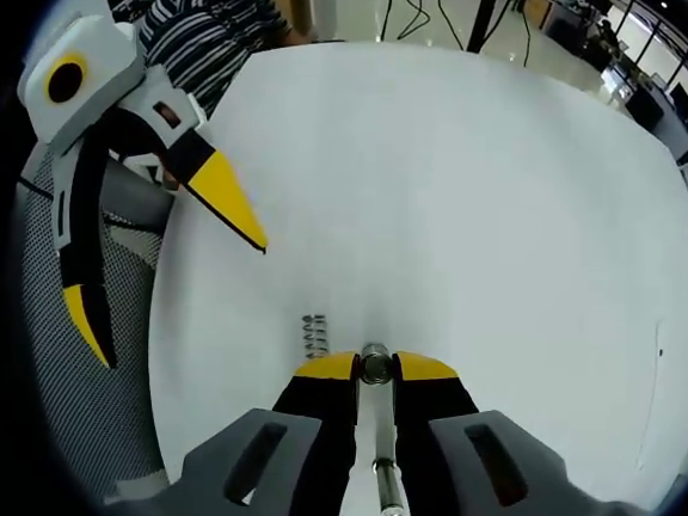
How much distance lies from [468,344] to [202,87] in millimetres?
531

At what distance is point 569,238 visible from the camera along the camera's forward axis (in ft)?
0.549

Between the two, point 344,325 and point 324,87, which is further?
point 324,87

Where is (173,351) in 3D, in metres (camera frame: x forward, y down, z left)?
(0.165, 0.078, 0.142)

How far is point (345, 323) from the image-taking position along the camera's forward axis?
16.4 cm

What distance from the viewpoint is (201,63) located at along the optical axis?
0.954ft

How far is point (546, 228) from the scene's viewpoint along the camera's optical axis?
0.565 feet

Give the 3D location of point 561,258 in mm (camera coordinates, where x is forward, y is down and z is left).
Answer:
(162, 3, -190)

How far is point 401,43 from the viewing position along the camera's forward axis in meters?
0.275

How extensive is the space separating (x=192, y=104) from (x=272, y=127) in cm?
14.1

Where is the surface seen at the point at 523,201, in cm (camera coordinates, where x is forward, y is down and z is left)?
(18.2, -5.0, -16.1)

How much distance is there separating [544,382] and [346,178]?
23.3 centimetres

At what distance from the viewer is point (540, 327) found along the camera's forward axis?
0.148 meters

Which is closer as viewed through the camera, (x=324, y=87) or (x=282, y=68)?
(x=324, y=87)

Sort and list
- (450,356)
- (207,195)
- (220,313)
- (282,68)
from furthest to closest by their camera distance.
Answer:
(282,68), (220,313), (450,356), (207,195)

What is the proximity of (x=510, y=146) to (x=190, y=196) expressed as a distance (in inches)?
12.92

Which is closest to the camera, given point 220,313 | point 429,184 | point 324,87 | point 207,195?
point 207,195

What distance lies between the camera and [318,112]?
230 mm

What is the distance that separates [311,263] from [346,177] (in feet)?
0.253

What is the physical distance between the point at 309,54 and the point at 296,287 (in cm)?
32.8

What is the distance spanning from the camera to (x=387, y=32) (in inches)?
57.74

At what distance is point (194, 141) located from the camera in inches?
3.78

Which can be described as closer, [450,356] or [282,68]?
[450,356]
